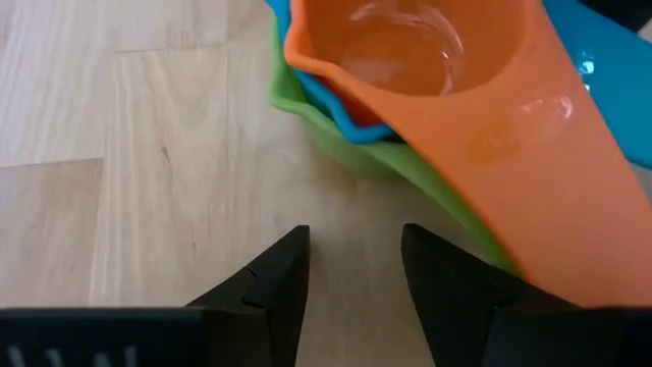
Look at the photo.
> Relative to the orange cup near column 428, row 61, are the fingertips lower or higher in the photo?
lower
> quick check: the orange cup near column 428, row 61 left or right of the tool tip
right
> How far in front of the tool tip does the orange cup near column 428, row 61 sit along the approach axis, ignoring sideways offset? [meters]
0.008m
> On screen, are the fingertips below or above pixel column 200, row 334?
above
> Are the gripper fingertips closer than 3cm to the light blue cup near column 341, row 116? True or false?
false
